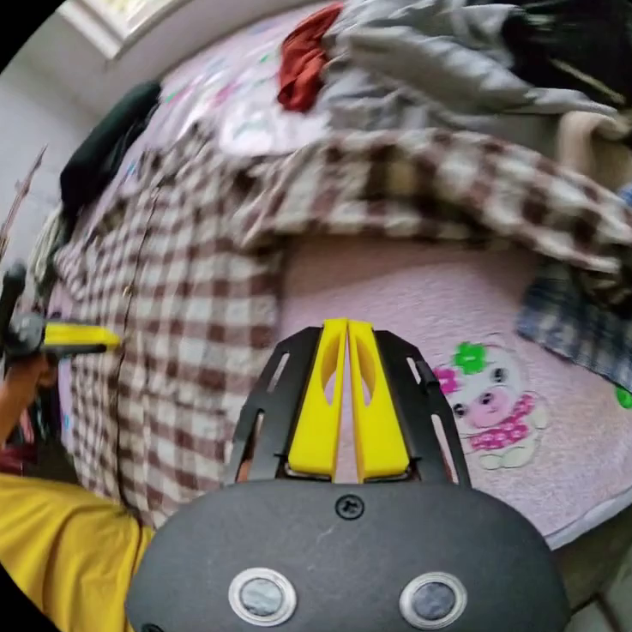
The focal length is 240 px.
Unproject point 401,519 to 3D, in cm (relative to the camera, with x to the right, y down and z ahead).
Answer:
(1.7, 4.3, 3.8)

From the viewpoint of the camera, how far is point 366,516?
1.54 inches

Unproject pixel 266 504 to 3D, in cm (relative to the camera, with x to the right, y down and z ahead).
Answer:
(-1.2, 4.1, 4.3)

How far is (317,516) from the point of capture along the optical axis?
4.0 centimetres

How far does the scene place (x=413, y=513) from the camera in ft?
0.125

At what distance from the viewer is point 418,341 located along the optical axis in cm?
18.4

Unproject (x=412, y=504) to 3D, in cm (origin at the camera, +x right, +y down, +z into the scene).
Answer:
(2.0, 4.1, 4.0)

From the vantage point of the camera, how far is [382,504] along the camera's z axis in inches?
1.61

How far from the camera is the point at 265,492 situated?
45mm

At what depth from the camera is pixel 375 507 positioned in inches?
1.60

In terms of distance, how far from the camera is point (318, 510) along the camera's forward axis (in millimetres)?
41

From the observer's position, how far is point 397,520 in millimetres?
37
